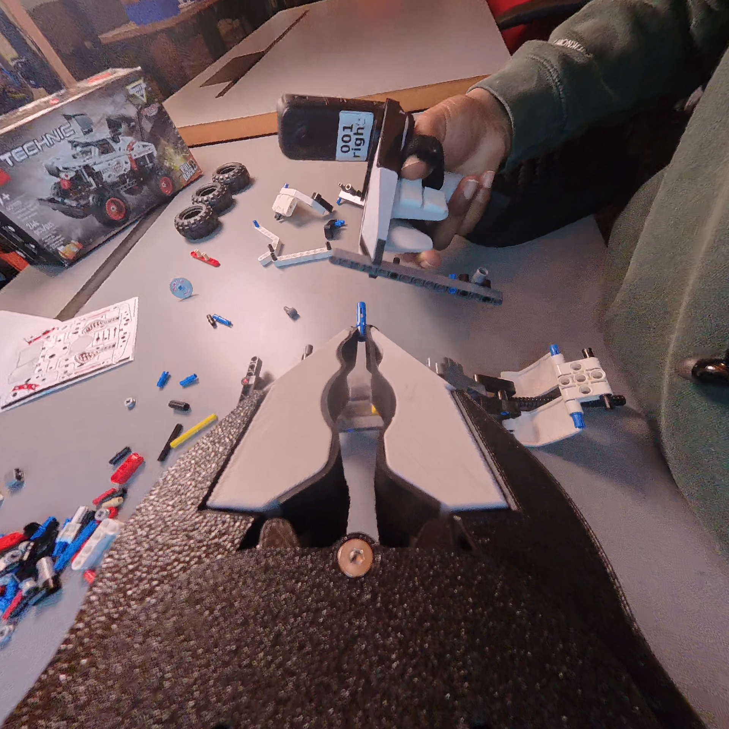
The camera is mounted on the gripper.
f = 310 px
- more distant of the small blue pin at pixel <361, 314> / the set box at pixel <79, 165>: set box
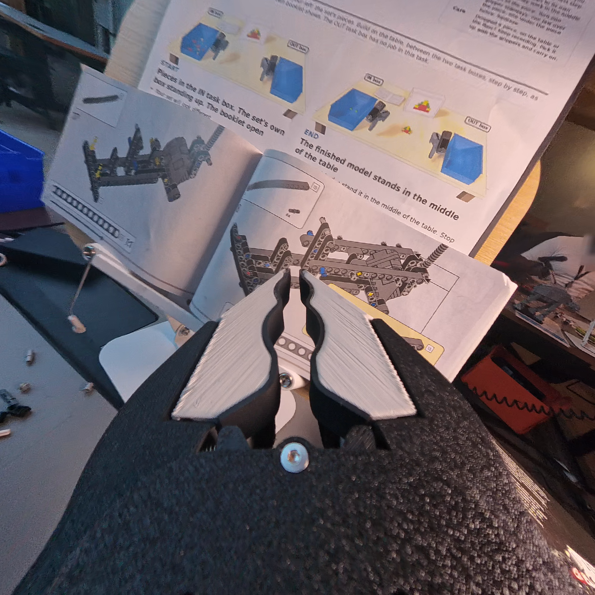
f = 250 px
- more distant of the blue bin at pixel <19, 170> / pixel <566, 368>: pixel <566, 368>
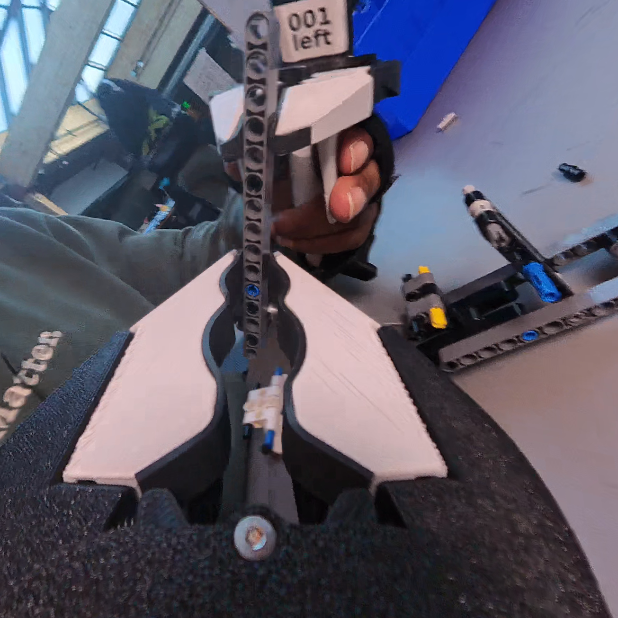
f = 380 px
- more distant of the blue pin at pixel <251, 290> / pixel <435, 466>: blue pin at pixel <251, 290>
